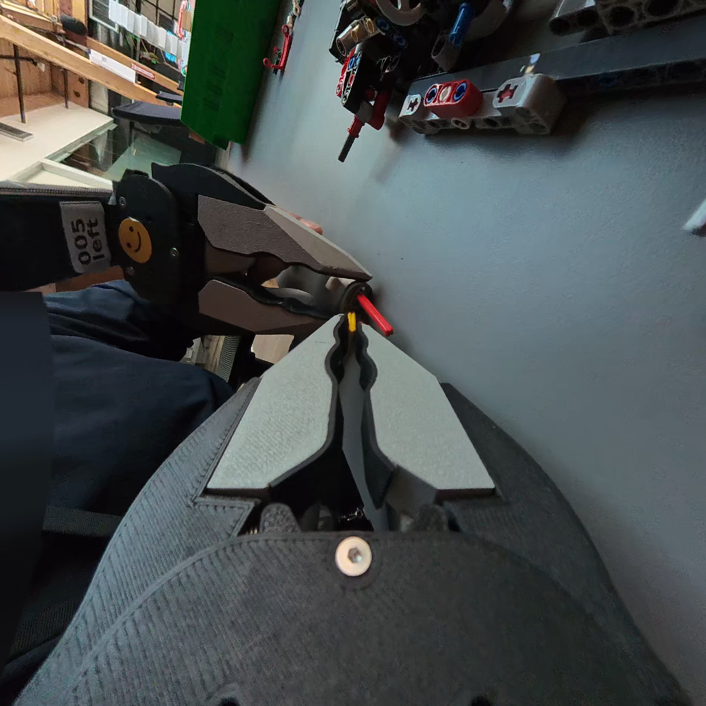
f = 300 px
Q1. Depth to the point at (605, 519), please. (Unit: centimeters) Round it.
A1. 7 centimeters

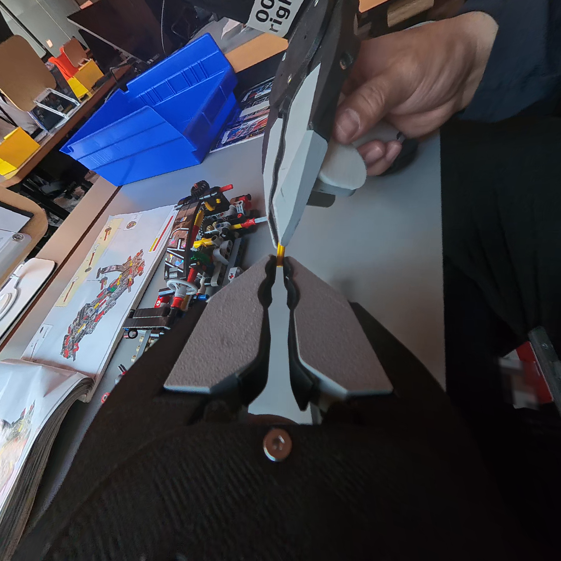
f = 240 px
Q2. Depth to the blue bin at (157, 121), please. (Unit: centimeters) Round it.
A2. 34 centimeters

